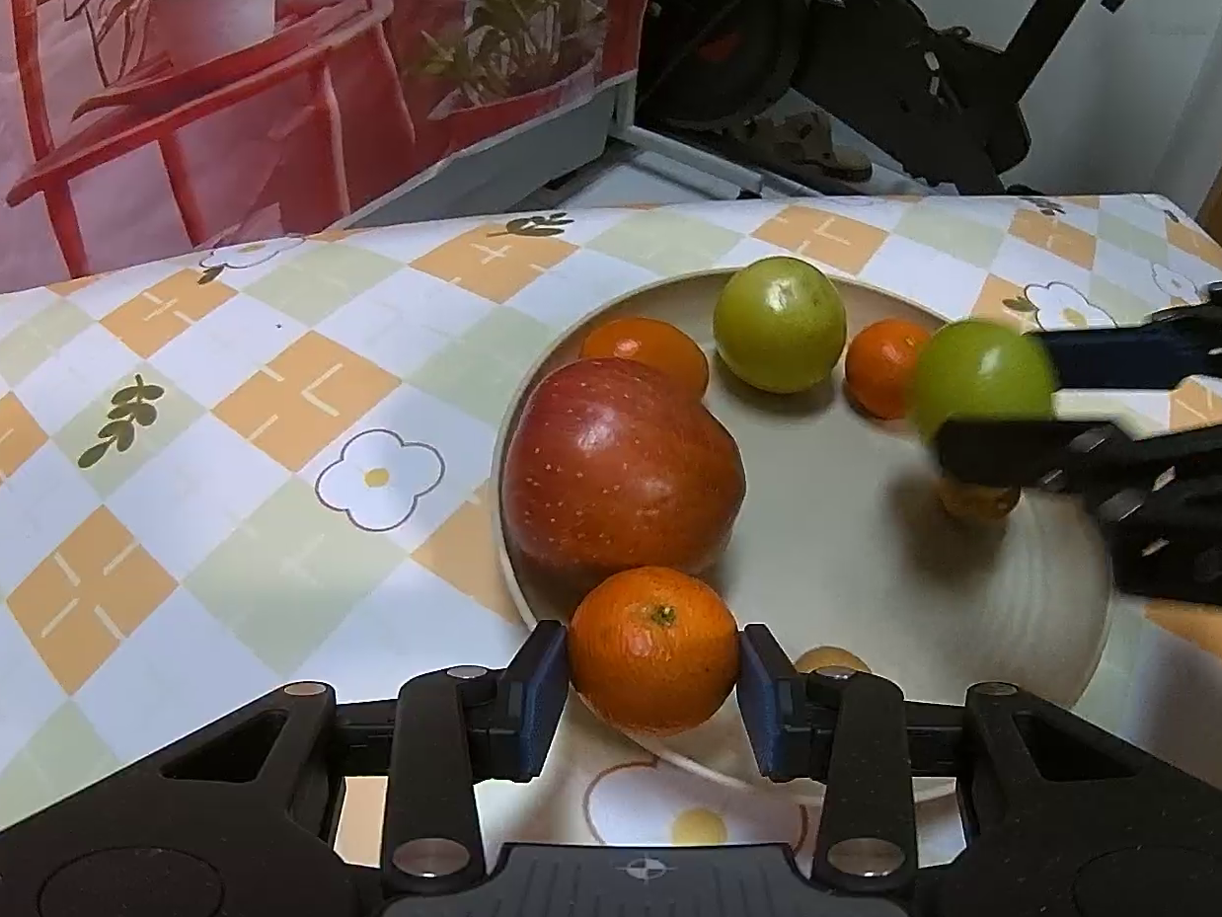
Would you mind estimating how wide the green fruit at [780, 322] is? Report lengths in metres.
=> 0.046 m or so.
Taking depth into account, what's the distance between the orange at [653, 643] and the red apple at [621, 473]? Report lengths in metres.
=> About 0.043 m apart.
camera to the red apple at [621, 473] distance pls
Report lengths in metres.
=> 0.167 m, roughly.
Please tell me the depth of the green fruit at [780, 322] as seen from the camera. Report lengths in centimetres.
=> Its depth is about 23.7 cm.
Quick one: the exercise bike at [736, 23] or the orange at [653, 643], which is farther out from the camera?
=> Probably the exercise bike.
